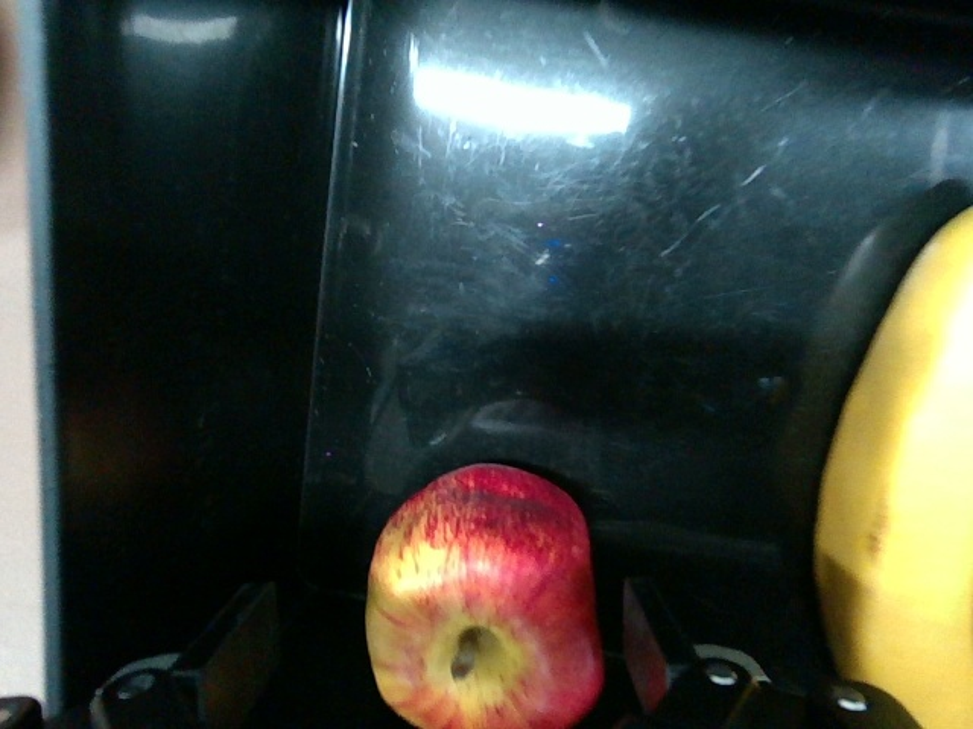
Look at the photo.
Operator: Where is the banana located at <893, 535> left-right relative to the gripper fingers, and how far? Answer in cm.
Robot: right: 11.8cm
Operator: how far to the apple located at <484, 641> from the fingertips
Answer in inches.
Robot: 0.7in
